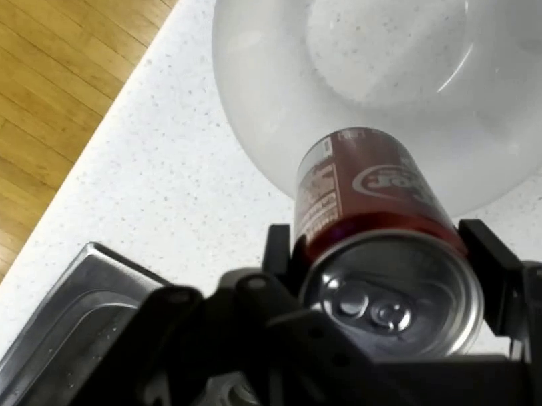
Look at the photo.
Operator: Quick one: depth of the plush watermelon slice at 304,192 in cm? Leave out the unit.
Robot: No plush watermelon slice visible
Operator: Distance between the surface at 56,149 and the surface at 364,337 please
In cm, please. Leave out the unit.
Robot: 136.7
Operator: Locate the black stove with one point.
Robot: No black stove in view
